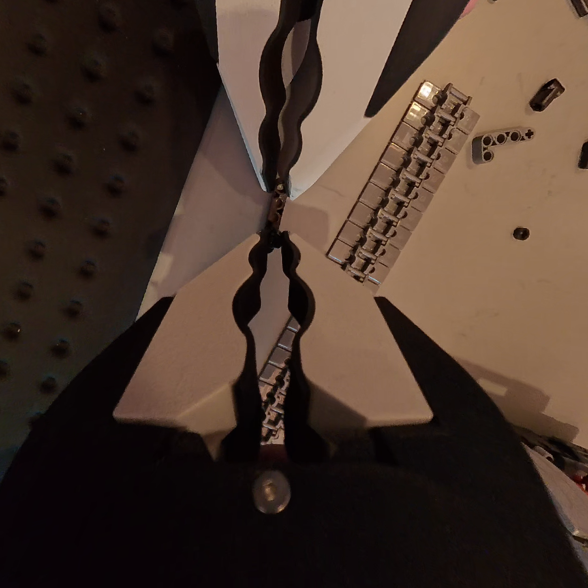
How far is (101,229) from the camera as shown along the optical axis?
0.487ft

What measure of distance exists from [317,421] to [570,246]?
0.225 meters

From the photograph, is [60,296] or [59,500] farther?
[60,296]

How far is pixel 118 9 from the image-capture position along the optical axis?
124 mm

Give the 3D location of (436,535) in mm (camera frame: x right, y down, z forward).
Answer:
(19, 33, 50)

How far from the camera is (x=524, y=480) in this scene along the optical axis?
0.060m

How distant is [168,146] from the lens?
0.145 meters

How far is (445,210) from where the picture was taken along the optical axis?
195 mm

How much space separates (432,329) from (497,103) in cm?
13.6

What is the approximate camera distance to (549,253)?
0.699 feet

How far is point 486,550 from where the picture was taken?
49 millimetres

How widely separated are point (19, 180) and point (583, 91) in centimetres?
30.1

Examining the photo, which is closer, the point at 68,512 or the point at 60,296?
the point at 68,512

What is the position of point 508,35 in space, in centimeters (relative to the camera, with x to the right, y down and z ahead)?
(11.5, -14.1, 17.2)

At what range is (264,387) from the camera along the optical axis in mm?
206

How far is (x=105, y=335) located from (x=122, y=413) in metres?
0.119

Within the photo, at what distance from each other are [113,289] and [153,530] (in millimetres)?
137

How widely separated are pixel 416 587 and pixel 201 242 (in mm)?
162

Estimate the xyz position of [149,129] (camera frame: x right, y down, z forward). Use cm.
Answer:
(-6.7, -7.6, 14.0)

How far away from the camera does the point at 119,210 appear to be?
5.80 inches

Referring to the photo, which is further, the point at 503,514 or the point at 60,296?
the point at 60,296
